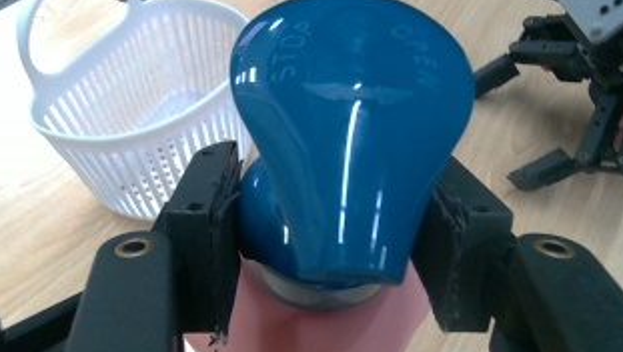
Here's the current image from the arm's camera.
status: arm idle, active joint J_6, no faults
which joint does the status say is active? J_6
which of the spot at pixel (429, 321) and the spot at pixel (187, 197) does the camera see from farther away the spot at pixel (429, 321)
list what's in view blue glossy handle, white basket, black gripper parts, pink object, wooden surface
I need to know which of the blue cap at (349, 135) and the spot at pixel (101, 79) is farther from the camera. the spot at pixel (101, 79)
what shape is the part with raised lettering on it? It's a rounded, tapered lever shape, wide at one end and narrower at the other.
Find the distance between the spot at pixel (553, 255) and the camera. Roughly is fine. 3 inches
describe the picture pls A wrist-camera view shows black gripper jaws around a glossy blue lever-like part, with a white slatted basket and another black mechanism on a wood-look surface behind it.
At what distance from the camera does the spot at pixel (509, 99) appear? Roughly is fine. 15 inches
